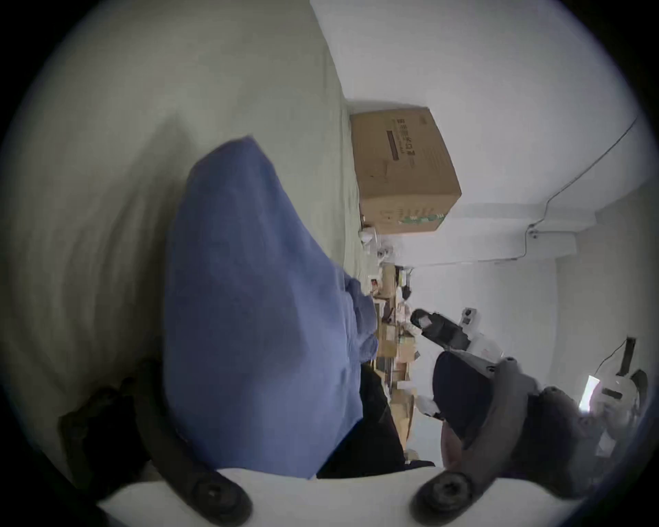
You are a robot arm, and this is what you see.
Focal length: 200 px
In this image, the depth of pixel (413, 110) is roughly 32.9 inches.
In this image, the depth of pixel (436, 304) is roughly 102.6 inches.
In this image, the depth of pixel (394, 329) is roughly 66.1 inches.
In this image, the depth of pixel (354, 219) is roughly 23.0 inches.
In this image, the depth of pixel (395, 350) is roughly 63.4 inches.
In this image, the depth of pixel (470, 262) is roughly 101.4 inches.
